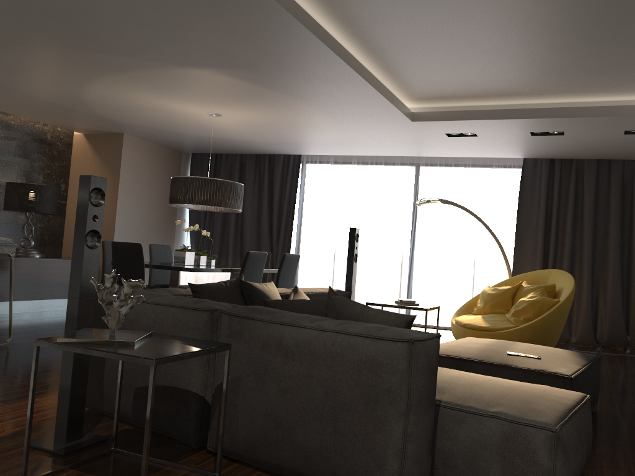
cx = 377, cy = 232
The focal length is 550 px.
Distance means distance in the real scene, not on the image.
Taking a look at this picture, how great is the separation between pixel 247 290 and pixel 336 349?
1.68 m

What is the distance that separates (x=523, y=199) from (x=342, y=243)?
9.41ft

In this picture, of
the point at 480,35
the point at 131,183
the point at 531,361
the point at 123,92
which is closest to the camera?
the point at 531,361

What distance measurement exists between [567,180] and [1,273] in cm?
724

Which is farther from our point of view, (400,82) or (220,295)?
(400,82)

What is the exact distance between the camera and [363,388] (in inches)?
83.2

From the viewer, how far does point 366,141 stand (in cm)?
714

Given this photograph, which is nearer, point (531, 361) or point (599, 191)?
point (531, 361)

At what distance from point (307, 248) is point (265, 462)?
21.1 ft

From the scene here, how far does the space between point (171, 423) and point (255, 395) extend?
0.60 metres

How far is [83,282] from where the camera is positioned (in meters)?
2.56

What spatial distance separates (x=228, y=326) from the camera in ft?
8.30

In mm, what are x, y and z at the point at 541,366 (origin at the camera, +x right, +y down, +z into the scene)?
(986, 806, 3279)

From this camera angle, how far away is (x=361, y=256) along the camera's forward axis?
8.53 m

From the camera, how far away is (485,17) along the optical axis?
3.76 m

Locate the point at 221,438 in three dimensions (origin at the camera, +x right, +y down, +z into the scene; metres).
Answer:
(-0.66, 0.87, 2.31)

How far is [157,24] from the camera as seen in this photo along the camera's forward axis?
12.5 ft

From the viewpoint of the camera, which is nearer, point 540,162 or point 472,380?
point 472,380

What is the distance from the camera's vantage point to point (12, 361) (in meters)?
4.16

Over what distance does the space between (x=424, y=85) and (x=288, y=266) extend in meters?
2.49

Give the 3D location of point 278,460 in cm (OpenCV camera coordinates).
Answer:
(-42, 96, 230)

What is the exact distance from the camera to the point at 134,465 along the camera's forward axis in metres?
2.38

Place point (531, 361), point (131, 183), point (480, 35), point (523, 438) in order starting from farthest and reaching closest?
point (131, 183)
point (480, 35)
point (531, 361)
point (523, 438)
